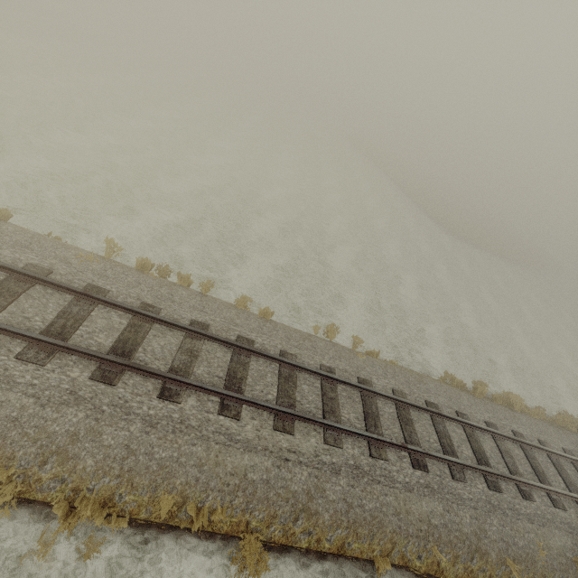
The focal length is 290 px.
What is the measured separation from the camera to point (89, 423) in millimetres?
5719

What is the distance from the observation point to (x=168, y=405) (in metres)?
6.45

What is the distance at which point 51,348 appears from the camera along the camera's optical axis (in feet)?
20.3

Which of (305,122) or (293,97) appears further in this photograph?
(293,97)

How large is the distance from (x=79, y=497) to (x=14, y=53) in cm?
2823

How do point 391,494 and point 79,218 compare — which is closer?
point 391,494

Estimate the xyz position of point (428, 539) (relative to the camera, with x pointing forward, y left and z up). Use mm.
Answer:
(7078, -3417, -6138)

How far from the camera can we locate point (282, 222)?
1808 cm

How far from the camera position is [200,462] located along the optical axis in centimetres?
607

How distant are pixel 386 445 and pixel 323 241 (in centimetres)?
1293

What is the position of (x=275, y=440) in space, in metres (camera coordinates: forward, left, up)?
(6.95, 0.34, -3.64)

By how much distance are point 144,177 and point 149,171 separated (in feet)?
3.04

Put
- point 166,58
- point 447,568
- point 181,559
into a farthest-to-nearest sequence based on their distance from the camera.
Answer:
point 166,58
point 447,568
point 181,559

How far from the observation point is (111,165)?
14672mm

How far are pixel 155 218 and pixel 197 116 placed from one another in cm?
1910

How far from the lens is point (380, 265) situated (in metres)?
19.7

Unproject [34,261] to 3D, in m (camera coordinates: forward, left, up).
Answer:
(7.58, 6.67, 0.72)

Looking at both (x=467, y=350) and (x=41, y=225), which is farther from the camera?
(x=467, y=350)

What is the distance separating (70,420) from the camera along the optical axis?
221 inches

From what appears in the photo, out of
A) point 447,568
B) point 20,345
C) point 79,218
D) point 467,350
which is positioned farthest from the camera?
point 467,350
